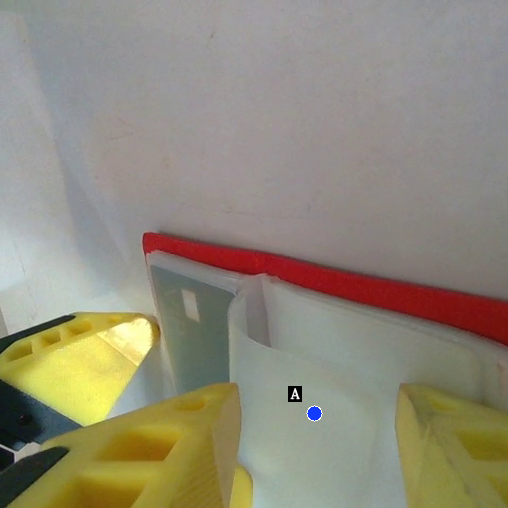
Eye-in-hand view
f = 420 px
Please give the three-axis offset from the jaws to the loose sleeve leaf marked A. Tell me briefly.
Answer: 0.0 inches to the left, 0.8 inches down and 0.6 inches forward, relative to the hand.
